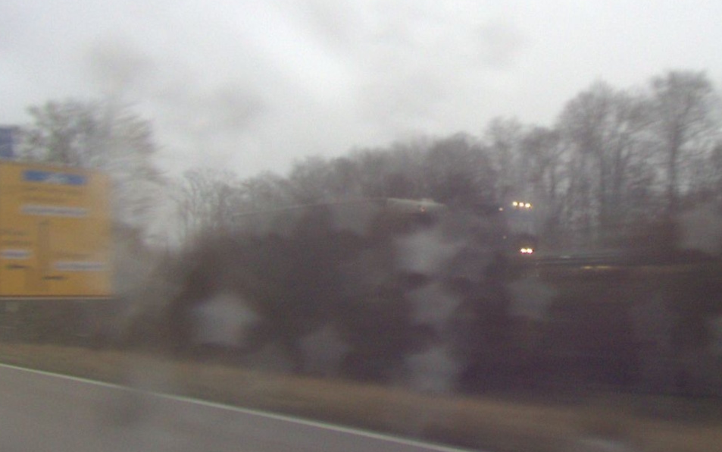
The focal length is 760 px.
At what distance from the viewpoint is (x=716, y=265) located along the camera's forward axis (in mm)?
10501

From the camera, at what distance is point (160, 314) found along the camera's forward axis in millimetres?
23203

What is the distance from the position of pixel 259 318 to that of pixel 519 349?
832 centimetres

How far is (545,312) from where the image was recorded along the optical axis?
523 inches

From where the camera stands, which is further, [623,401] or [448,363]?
[448,363]

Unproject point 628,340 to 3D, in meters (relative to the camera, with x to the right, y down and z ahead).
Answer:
(4.14, 1.72, 11.23)

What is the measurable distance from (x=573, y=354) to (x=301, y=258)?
8.85 m

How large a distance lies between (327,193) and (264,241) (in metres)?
2.19

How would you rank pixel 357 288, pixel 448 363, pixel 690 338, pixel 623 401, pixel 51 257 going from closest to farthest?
pixel 623 401
pixel 690 338
pixel 448 363
pixel 357 288
pixel 51 257

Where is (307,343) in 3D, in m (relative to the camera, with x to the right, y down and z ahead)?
(-1.16, 2.60, 17.43)

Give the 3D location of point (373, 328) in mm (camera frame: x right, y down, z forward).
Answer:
(313, 2260, 17319)

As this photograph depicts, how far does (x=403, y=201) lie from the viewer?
1524 centimetres

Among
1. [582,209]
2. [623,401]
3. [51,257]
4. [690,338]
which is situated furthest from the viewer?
[51,257]

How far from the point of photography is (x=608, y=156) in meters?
21.6

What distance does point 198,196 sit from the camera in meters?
24.8

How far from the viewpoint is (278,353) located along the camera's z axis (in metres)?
17.8

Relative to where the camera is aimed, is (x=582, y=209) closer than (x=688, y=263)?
No

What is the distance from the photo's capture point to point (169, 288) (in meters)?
22.7

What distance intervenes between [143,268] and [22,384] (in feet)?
37.6

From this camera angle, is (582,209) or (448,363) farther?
(448,363)

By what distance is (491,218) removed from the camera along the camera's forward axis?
52.0ft

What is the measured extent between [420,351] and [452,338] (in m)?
0.75

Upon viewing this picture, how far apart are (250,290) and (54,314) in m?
13.0
